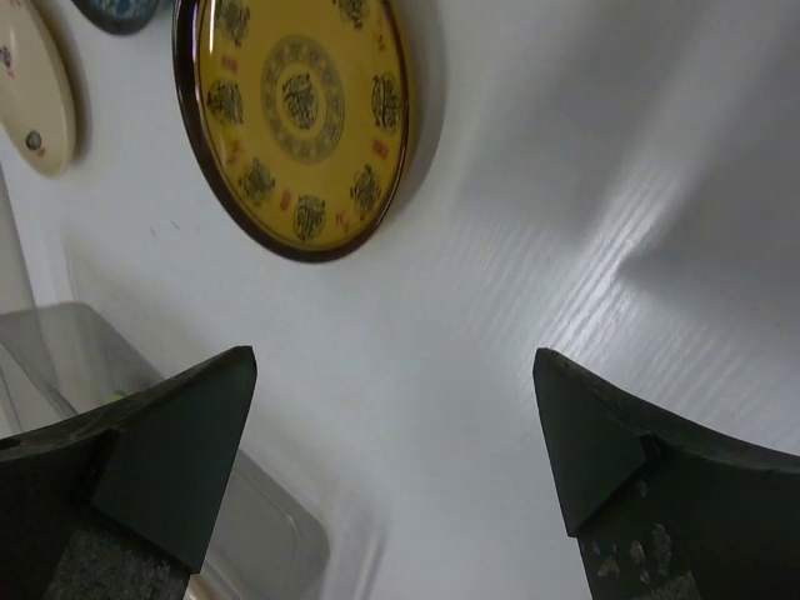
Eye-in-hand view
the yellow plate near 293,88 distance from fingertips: 5.7 in.
